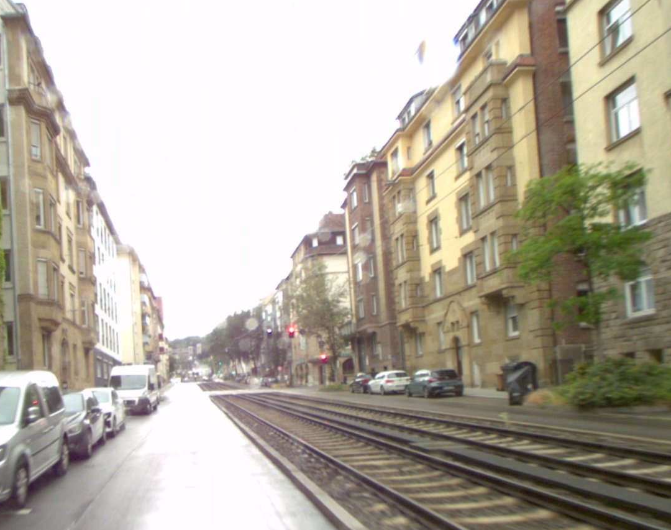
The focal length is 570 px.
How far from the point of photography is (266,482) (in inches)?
327

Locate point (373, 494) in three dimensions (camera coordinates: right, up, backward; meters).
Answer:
(0.47, -2.95, -7.25)

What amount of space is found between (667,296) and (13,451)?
22137 millimetres

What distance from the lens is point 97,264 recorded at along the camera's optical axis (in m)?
40.8

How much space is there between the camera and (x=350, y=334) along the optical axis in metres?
51.1

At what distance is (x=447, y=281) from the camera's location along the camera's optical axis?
38593 mm

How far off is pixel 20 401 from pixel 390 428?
415 inches

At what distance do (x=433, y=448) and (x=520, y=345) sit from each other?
20.9 metres

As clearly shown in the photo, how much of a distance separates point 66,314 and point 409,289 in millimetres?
23353

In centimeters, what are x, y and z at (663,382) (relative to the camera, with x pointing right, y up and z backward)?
(848, -336, -1763)

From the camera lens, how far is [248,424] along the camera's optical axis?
17.9m

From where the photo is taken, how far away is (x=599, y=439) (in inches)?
457

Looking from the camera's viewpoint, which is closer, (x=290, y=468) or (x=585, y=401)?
(x=290, y=468)

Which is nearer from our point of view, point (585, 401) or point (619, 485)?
point (619, 485)

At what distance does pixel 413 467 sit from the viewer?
9729 millimetres

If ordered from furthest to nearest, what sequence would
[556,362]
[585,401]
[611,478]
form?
[556,362], [585,401], [611,478]

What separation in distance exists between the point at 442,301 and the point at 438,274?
218 cm

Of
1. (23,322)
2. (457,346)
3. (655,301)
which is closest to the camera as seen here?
(23,322)

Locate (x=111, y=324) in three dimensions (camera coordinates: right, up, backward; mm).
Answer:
(-19373, -4764, -46059)

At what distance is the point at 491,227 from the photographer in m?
32.0

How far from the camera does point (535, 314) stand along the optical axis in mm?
29397

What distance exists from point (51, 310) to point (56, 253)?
119 inches

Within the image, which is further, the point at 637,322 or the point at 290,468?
the point at 637,322
